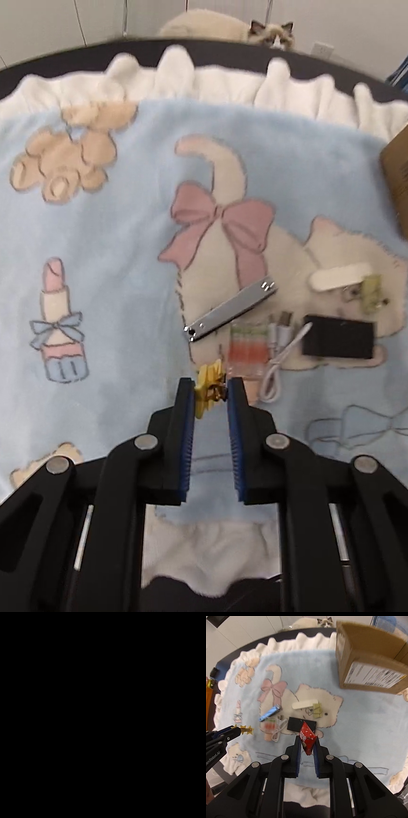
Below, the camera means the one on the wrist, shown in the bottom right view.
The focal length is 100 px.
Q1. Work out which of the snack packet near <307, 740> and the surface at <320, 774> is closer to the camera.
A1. The nearer one is the surface at <320, 774>.

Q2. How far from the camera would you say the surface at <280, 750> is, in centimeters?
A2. 23.1 cm from the camera.

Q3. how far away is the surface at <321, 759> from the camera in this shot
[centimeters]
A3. Estimated at 7.9 cm.

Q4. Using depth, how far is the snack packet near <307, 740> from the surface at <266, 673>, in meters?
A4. 0.267 m or so.

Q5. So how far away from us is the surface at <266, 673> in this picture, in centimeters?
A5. Roughly 26.8 cm.

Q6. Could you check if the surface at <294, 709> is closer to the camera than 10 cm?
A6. nope

